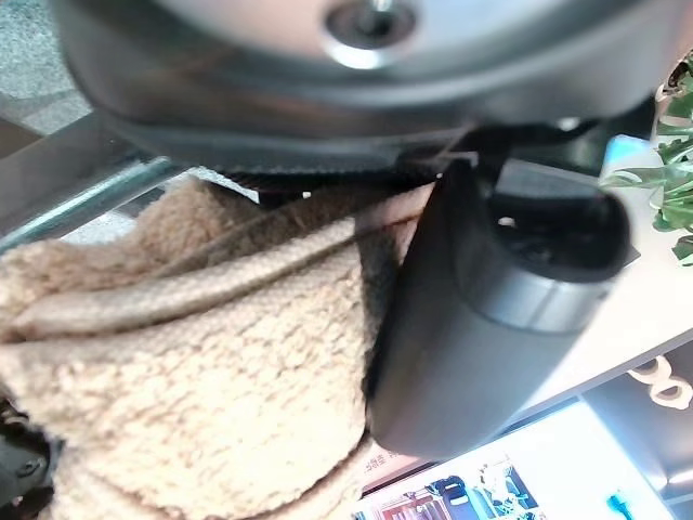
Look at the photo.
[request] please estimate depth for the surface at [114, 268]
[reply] 2.6 inches
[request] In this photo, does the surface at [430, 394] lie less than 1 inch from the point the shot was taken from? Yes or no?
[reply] No
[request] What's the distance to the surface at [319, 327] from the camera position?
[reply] 2.7 inches
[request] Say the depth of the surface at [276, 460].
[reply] 3.0 inches
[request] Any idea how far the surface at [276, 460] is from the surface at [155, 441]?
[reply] 1.1 inches
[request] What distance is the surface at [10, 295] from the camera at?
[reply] 2.3 inches
